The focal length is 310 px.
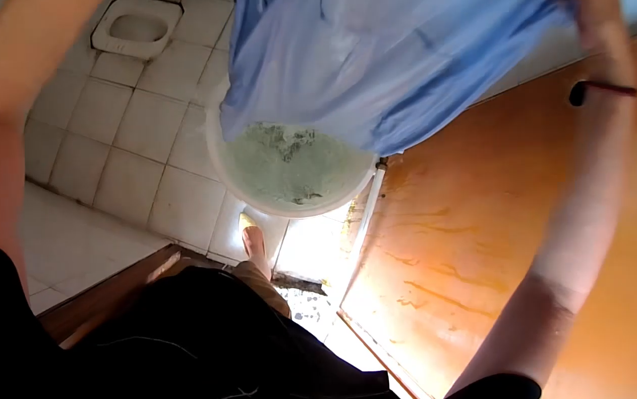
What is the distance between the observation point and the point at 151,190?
1.240m

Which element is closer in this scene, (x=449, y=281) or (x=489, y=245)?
(x=489, y=245)

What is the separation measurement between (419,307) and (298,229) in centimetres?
82.0

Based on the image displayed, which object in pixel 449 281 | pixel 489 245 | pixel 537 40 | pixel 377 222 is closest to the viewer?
pixel 537 40

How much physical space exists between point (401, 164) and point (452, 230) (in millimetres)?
377

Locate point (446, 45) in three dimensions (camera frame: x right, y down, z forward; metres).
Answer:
(0.150, -0.173, 0.301)

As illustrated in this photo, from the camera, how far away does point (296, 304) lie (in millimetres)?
1266

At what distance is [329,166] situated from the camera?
0.910 metres

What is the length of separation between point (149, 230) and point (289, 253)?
63.3cm

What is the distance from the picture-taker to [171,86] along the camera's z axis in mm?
1235

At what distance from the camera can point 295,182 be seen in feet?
3.085

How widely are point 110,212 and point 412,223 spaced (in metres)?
1.245

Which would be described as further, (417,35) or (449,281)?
(449,281)

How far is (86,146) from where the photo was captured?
1.109m

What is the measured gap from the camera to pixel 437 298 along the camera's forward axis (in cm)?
58.1

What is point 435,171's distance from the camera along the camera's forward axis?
769 millimetres

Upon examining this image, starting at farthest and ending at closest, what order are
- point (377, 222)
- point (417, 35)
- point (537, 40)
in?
point (377, 222) > point (417, 35) > point (537, 40)

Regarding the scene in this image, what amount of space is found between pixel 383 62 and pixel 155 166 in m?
1.188

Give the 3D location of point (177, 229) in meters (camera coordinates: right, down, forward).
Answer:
(-0.601, 0.131, 1.234)

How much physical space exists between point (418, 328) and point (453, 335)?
11.9 centimetres

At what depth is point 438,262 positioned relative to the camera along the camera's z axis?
62.1cm

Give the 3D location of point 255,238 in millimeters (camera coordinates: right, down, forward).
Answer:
(-254, 157, 1232)

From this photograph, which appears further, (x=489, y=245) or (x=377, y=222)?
(x=377, y=222)
